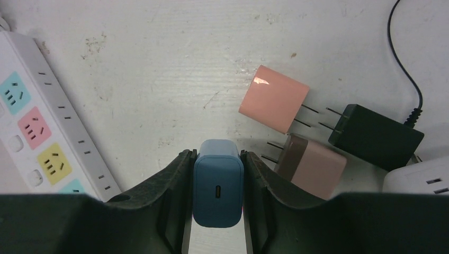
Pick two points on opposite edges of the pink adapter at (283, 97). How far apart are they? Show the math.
True size ≈ 3.9 cm
Endpoints: (270, 127), (293, 79)
Size in the image = √((293 − 270)² + (127 − 79)²) = 53 px
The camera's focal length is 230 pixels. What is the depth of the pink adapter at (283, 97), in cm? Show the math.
Depth = focal length × true size / size in the image = 230 × 3.9 / 53 = 16.9 cm
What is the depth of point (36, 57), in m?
0.244
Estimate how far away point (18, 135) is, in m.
0.237
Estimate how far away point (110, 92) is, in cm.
24.1
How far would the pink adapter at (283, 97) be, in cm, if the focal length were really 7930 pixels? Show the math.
Depth = focal length × true size / size in the image = 7930 × 3.9 / 53 = 583.5 cm
